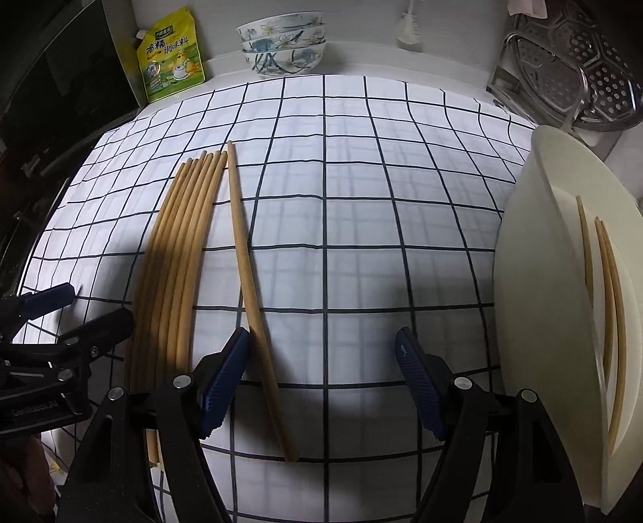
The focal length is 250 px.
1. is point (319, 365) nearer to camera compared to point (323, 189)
Yes.
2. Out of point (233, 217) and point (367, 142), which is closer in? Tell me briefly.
I'd say point (233, 217).
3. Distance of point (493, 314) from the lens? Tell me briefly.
It's about 4.9 inches away.
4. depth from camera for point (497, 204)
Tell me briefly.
Looks like 6.4 inches.
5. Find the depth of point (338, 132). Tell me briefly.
Estimated at 7.7 inches.
